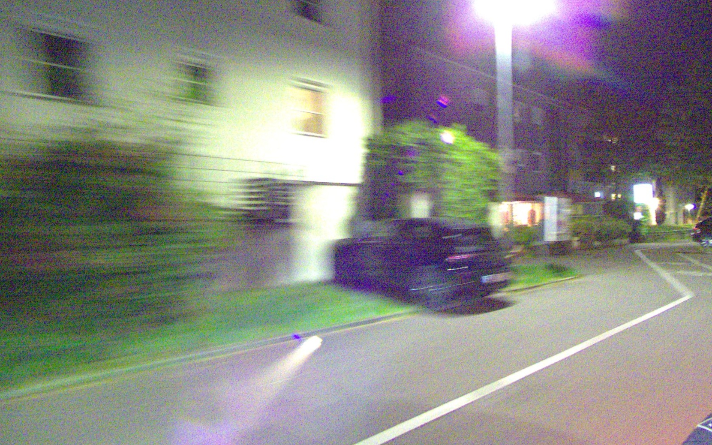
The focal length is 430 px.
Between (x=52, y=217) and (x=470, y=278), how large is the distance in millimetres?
5438

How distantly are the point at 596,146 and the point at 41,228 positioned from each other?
33348 mm

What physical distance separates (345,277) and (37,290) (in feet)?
18.9

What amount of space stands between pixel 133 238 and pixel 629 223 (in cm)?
2687

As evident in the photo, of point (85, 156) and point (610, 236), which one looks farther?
point (610, 236)

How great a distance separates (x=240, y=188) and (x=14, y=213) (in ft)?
15.1

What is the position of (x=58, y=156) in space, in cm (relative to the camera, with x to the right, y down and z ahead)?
(-310, -66, 453)

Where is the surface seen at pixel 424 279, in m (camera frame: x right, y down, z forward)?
(1.16, 0.93, 7.20)

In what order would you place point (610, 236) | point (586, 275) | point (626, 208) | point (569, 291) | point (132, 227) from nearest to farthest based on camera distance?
1. point (132, 227)
2. point (569, 291)
3. point (586, 275)
4. point (610, 236)
5. point (626, 208)

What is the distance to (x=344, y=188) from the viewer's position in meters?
11.3

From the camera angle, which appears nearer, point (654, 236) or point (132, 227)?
point (132, 227)

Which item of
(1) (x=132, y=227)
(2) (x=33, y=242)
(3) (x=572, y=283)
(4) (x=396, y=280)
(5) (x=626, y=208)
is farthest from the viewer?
(5) (x=626, y=208)

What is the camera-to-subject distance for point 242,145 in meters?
9.41

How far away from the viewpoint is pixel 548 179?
28630 millimetres

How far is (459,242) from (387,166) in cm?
452

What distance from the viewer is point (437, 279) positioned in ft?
23.3

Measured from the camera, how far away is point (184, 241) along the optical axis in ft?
15.8

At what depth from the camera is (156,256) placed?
4.72 m

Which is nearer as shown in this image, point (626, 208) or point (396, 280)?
point (396, 280)

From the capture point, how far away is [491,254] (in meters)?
6.90

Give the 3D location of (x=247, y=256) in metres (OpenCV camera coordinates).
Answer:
(-1.88, 0.56, 7.46)

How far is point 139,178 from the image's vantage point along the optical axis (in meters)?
4.94

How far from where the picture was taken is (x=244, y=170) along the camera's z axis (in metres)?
9.44
